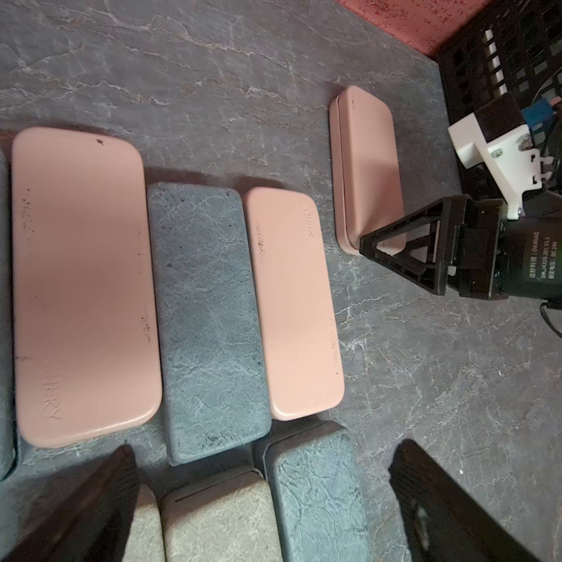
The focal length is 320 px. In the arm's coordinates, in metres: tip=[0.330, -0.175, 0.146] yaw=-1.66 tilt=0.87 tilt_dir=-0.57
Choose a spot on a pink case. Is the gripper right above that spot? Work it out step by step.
Pink case: pixel (87, 364)
Going straight down, the gripper lands at: (181, 418)
Gap right in the picture ≈ -0.051 m
Gap up in the picture ≈ 0.028 m
Picture right, in the arm's axes = (cos(yaw), sin(yaw)) = (cos(-1.66), sin(-1.66)) = (-0.089, -0.996)
Picture up, in the arm's axes = (-sin(yaw), cos(yaw)) = (0.996, -0.089)
Move = gap right × picture right + gap up × picture up = -0.051 × (-0.089, -0.996) + 0.028 × (0.996, -0.089) = (0.032, 0.048) m
Target = tip + move = (0.330, -0.175) + (0.032, 0.048) = (0.362, -0.127) m
Distance to move = √(0.032² + 0.048²) = 0.058 m
Lined up (within 0.02 m)? 0.058 ≥ 0.02, so no
